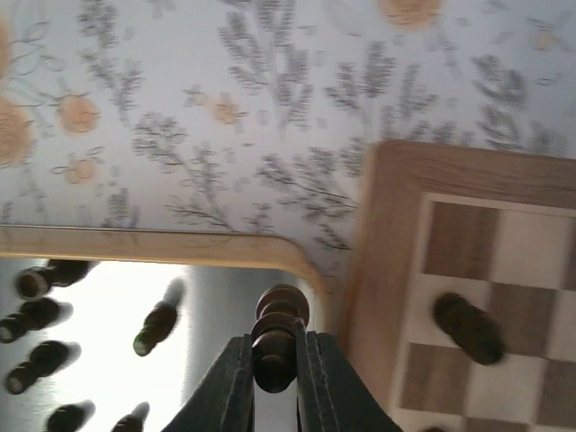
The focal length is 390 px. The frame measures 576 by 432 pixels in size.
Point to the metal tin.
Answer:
[115, 244]

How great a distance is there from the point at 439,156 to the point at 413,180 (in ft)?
0.05

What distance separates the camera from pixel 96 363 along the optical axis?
7.31 inches

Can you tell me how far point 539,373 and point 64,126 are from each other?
9.53 inches

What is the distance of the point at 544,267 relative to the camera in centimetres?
16.5

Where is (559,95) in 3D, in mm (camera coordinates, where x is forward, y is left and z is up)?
(182, -125, 55)

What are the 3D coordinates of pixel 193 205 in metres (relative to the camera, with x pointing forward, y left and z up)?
(0.184, 0.045, 0.005)

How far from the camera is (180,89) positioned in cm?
17.8

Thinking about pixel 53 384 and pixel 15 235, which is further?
pixel 53 384

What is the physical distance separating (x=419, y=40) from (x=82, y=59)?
15.6cm

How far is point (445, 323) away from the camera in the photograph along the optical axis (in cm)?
15.6

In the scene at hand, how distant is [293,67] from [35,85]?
12.1 cm

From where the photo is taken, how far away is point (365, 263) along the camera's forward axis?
0.16m

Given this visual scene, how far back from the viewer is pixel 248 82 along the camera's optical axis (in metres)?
0.18

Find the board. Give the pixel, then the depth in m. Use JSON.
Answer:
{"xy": [394, 217], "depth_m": 0.161}

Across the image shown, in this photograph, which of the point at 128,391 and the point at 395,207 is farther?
the point at 128,391

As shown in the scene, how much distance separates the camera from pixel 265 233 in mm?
186

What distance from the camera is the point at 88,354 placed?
18.5cm
